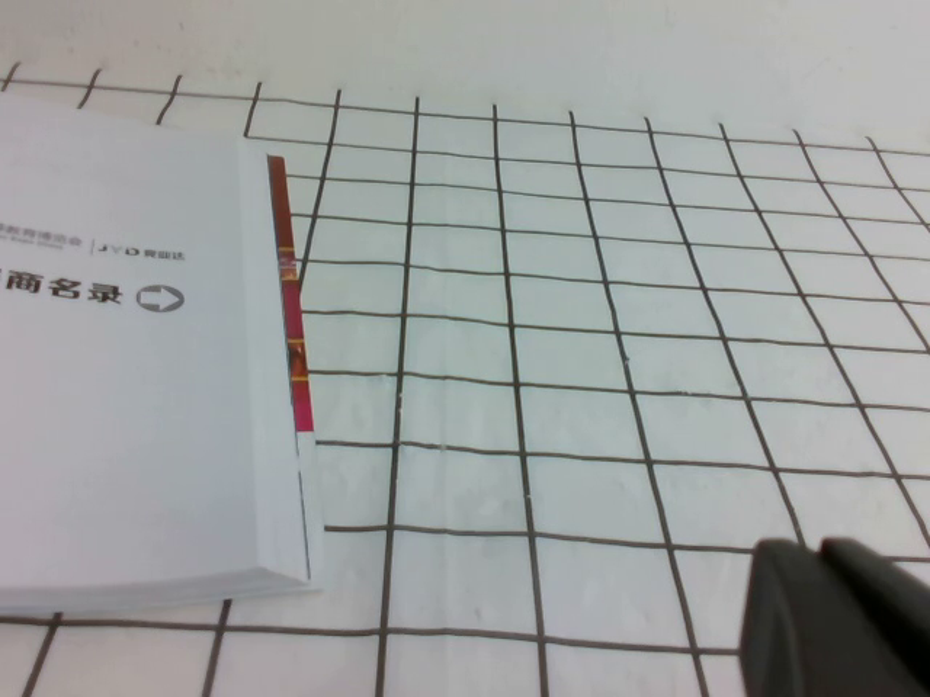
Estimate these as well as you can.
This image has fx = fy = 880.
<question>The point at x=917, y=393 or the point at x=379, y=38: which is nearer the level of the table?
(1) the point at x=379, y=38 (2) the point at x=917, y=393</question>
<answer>2</answer>
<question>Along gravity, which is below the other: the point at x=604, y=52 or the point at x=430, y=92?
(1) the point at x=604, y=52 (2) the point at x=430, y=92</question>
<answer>2</answer>
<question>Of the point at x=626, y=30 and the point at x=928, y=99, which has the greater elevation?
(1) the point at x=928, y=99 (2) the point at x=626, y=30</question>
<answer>2</answer>
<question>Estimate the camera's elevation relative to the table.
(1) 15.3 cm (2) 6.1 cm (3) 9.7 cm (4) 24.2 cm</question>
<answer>4</answer>
